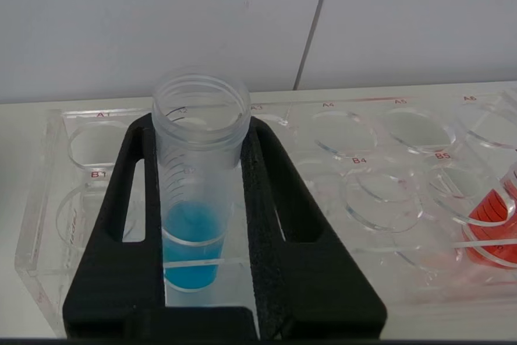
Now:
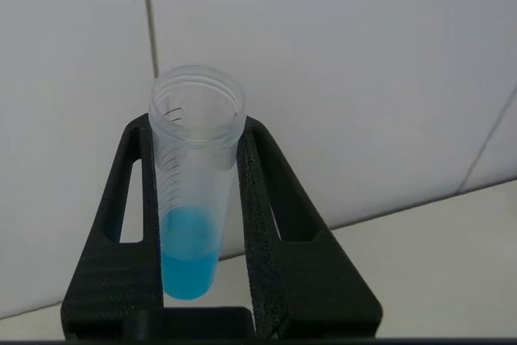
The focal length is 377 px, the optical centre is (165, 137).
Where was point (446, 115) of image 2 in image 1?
out of view
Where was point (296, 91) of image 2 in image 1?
out of view
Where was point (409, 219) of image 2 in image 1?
out of view
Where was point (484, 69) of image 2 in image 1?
out of view
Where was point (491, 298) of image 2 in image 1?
out of view
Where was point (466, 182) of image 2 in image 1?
out of view
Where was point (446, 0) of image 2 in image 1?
out of view
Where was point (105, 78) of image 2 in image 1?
out of view
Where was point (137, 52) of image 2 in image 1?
out of view
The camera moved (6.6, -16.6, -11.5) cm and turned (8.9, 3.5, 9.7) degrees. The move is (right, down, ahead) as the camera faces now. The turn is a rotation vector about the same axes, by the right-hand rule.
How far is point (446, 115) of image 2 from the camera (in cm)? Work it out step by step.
Same point in image 1: out of view, so can't triangulate
Estimated depth ≈ 41.2 cm
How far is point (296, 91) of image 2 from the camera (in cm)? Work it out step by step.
Same point in image 1: out of view, so can't triangulate
Estimated depth ≈ 34.3 cm
